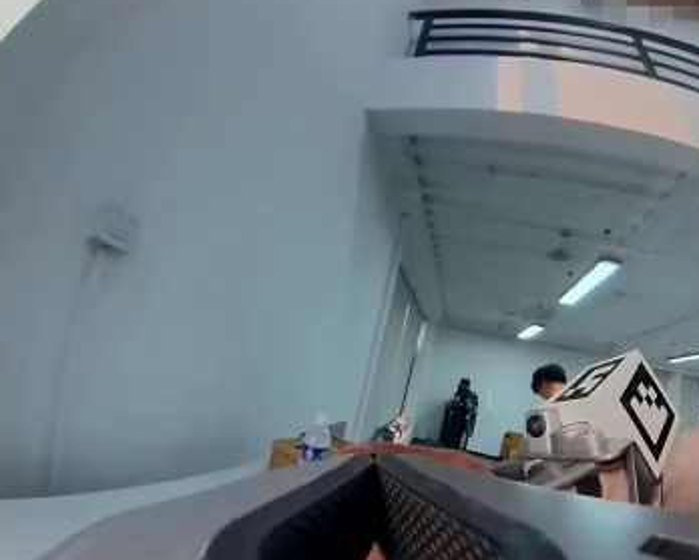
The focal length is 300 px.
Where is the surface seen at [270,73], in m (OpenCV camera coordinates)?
(-0.261, -0.669, 0.880)

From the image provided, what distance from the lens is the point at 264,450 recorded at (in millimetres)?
1071

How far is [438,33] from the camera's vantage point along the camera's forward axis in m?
1.803

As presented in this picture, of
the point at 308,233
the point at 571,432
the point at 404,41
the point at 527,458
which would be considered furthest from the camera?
the point at 404,41

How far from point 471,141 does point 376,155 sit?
64.9cm

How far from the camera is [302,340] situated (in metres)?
1.294

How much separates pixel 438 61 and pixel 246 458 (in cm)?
211.8

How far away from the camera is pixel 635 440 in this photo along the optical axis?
5.21 inches

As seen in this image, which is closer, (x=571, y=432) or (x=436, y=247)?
(x=571, y=432)

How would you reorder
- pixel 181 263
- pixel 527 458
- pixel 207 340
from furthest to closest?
pixel 207 340
pixel 181 263
pixel 527 458

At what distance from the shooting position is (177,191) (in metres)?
0.669

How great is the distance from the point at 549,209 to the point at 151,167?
2609 mm

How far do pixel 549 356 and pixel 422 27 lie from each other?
17.112 feet

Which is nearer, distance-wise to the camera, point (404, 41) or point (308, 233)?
point (308, 233)

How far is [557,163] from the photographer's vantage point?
1715 mm

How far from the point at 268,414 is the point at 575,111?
1.895 meters

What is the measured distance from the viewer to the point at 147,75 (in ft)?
1.736

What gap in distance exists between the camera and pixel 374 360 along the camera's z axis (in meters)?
2.220

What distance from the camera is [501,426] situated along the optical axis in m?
4.570

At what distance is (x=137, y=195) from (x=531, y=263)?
352.6 centimetres

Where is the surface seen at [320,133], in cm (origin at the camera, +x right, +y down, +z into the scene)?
(-12.7, -61.8, 122.4)

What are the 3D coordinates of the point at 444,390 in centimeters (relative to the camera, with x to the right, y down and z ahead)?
(169.6, 196.8, 500.7)

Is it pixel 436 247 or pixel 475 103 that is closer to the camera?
pixel 475 103
